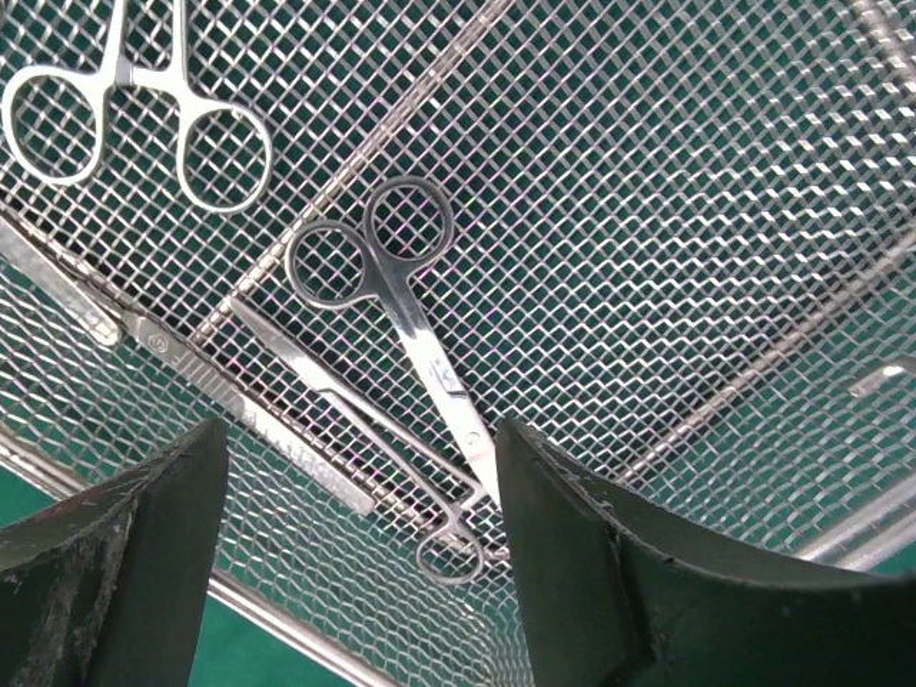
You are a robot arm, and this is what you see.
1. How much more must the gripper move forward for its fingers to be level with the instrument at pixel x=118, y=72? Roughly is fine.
roughly 8 centimetres
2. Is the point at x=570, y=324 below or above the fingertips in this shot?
above
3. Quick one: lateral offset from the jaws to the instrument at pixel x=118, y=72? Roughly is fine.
left 7 centimetres
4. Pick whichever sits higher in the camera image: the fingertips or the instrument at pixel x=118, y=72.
the instrument at pixel x=118, y=72
